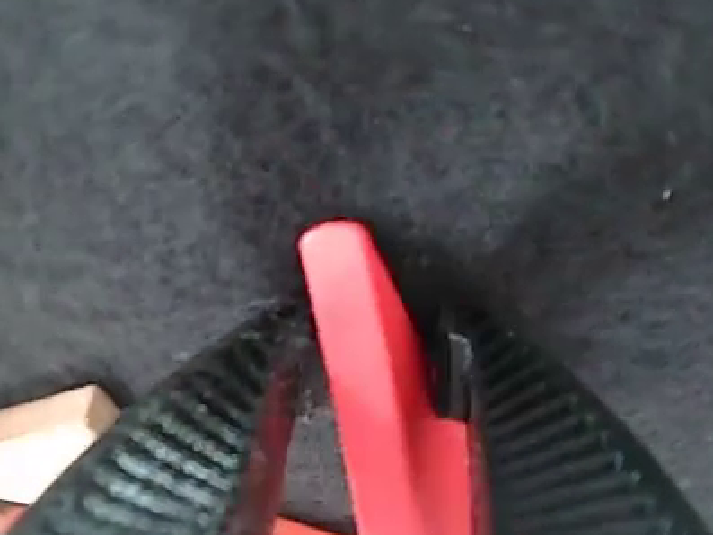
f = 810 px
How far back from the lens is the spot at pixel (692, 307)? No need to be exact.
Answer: 12 cm.
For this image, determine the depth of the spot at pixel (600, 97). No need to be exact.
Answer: 9 cm.
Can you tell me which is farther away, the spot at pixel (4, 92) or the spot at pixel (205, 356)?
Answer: The spot at pixel (205, 356).
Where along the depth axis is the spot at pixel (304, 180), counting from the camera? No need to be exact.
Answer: 10 cm.
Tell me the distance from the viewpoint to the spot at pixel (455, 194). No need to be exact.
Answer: 10 cm.
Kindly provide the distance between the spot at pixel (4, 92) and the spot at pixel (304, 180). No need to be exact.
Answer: 3 cm.
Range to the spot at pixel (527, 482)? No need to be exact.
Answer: 9 cm.
